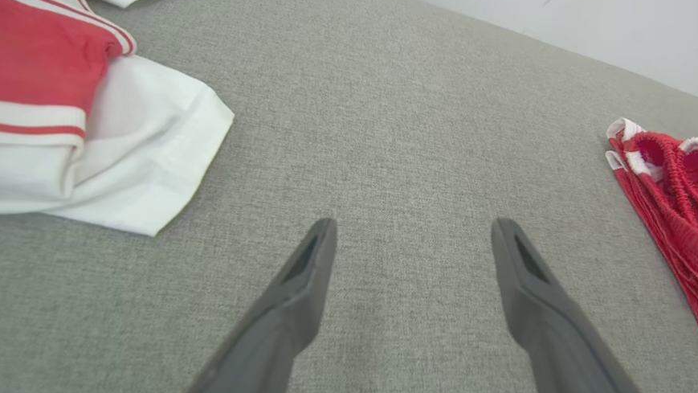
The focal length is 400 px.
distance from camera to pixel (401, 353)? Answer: 15.3 cm
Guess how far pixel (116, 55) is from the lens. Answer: 18.4 cm
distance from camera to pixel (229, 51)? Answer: 22.8 cm
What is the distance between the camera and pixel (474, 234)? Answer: 18.8 cm
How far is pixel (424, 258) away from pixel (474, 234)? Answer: 3.2 cm
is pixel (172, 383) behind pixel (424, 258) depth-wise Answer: no
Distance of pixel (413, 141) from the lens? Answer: 21.6 cm
